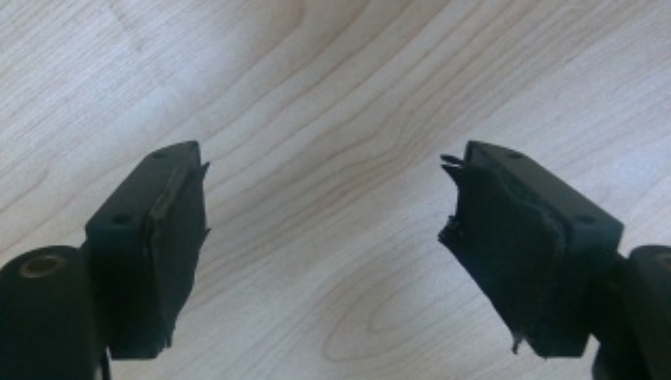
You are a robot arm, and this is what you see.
What's the distance to the spot at (355, 60) from the camera position?
Answer:
184 mm
What distance is the spot at (174, 270) from the camera at?
Answer:
86 mm
What's the range from the camera to the spot at (648, 48)?
Answer:
179 mm
Compared with the spot at (456, 276), is the spot at (150, 329) closer to the camera?
Answer:
Yes
The spot at (494, 270) — depth?
Answer:
99 mm
What's the distance from my viewpoint to the spot at (535, 302)?
Answer:
85 mm
How distant is the spot at (355, 60) from the spot at (150, 329)?
Answer:
135 mm
